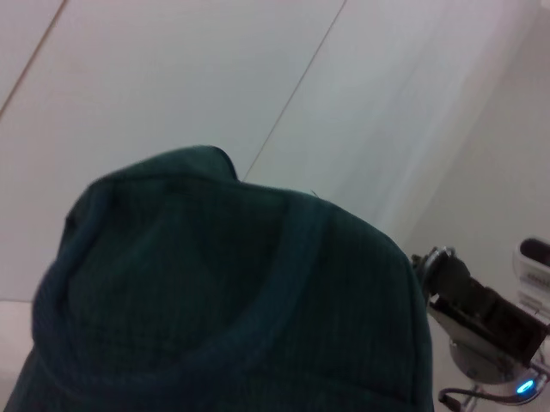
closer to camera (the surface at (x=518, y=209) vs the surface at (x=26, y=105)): the surface at (x=26, y=105)
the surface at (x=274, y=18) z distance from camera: 62.4 centimetres
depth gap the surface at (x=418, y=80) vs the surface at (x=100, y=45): 61.0 centimetres
